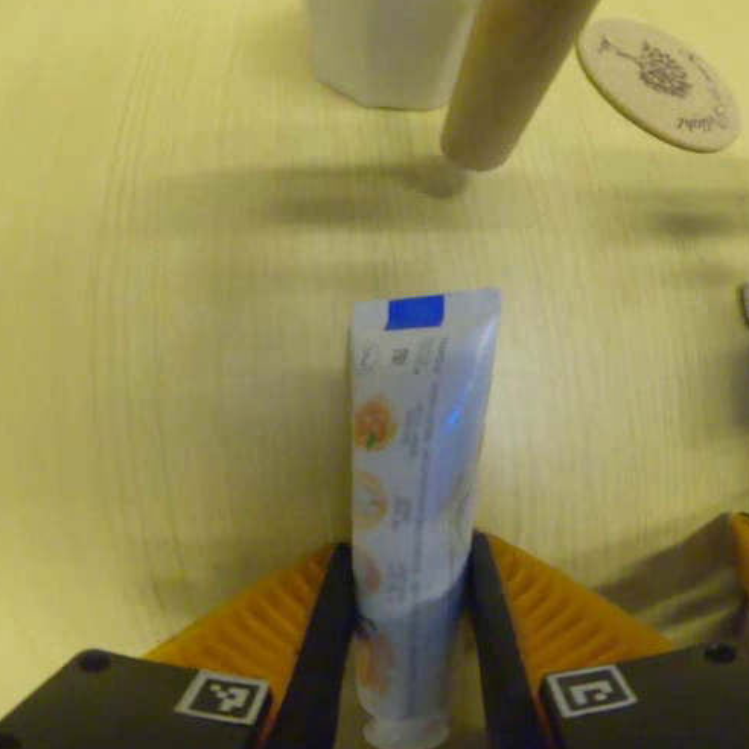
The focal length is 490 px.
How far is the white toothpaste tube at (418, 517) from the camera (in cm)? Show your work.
Physical size ~ 3.0 cm
Endpoints: (352, 509), (472, 524)
Size in pixels = sqrt((472 - 352)**2 + (524 - 509)**2) = 121 px
Distance = focal length * physical size / size in pixels = 490 * 3.0 / 121 = 12.1 cm
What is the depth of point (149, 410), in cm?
14.1
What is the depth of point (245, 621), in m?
0.093
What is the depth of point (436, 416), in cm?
11.3
